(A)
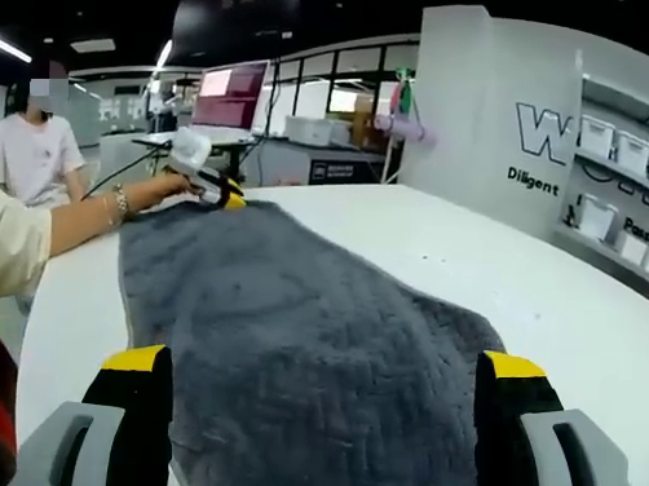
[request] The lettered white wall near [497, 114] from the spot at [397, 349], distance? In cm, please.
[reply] ~270.5 centimeters.
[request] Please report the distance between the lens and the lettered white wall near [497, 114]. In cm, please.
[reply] ~201.1 centimeters.
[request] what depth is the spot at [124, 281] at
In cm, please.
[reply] ~26.2 centimeters.
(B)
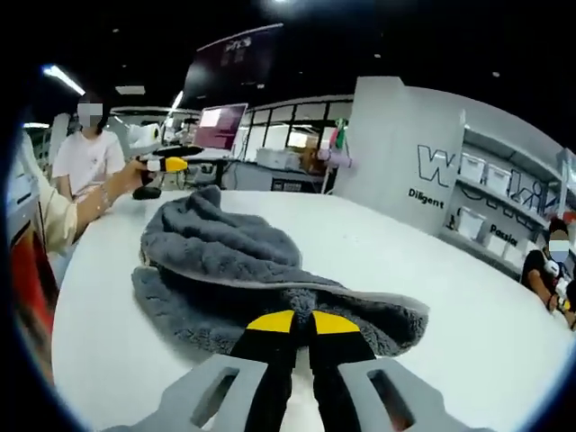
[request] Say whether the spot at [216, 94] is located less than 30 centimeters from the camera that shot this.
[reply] No.
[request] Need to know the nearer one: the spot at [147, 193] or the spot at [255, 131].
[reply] The spot at [147, 193].
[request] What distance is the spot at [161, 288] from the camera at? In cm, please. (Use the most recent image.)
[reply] ~13.3 centimeters.
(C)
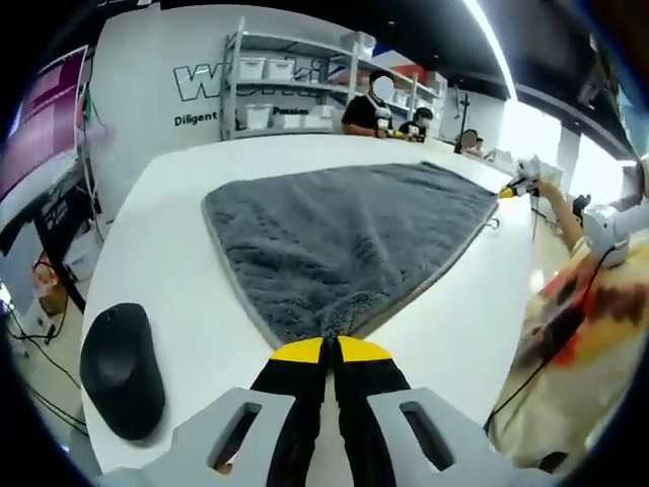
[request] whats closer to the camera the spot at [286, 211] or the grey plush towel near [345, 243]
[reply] The grey plush towel near [345, 243].
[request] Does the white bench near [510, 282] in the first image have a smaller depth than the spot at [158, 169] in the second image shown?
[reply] No.
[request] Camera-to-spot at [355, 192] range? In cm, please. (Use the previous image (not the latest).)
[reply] ~275.2 centimeters.
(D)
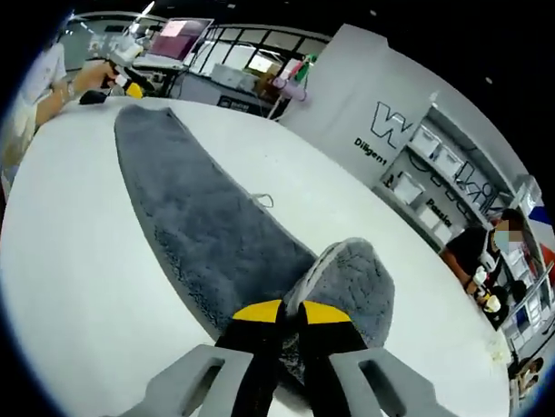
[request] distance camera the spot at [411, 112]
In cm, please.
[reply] ~186.9 centimeters.
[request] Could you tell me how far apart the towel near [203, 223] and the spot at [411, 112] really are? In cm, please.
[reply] ~281.6 centimeters.
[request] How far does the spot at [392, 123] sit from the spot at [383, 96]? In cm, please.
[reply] ~40.3 centimeters.
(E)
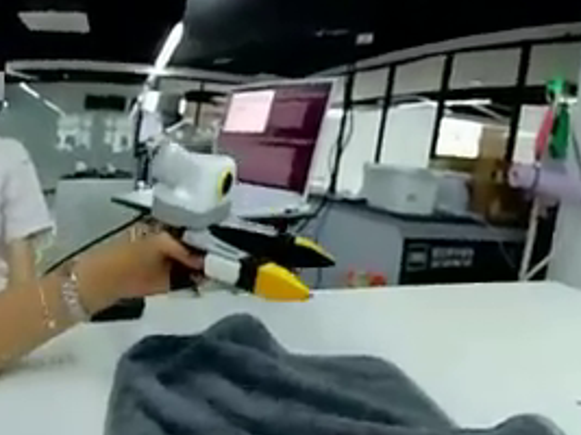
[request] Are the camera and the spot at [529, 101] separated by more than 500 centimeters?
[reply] No.
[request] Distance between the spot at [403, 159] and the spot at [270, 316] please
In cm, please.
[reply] ~489.7 centimeters.
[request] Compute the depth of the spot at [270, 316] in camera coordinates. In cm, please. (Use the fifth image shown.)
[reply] ~63.7 centimeters.
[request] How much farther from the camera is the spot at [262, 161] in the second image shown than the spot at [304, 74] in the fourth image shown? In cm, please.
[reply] 47.6 centimeters.
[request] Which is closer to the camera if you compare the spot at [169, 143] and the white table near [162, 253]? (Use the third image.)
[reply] The white table near [162, 253].
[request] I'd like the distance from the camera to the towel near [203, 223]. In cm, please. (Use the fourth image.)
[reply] ~20.4 centimeters.
